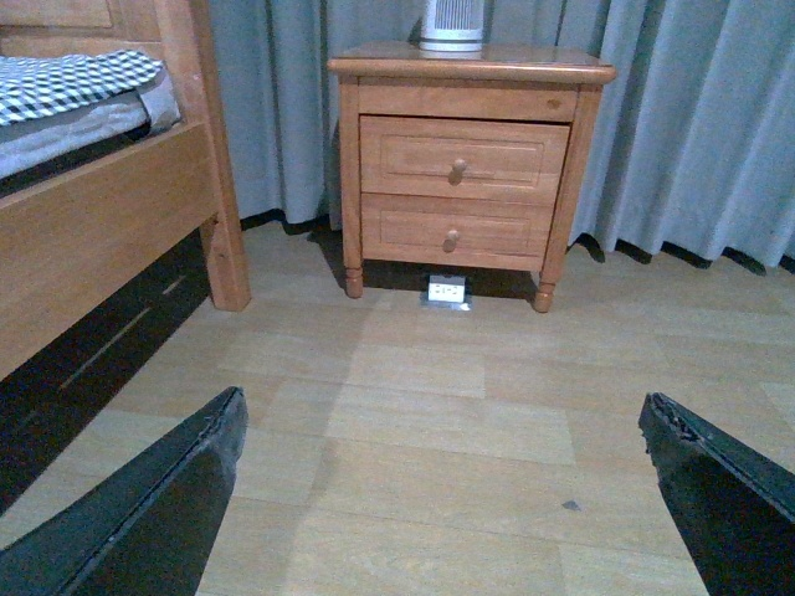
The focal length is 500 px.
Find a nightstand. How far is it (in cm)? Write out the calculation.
Pixel: (465, 145)
Edges: (341, 164), (580, 182)
Apparent size = √((580 - 341)² + (182 - 164)²) = 240 px
Physical size ≈ 43.5 cm
Depth = focal length · physical size / apparent size = 500 · 43.5 / 240 = 90.6 cm
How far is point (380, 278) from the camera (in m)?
1.187
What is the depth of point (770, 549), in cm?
7.1
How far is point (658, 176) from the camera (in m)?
1.152
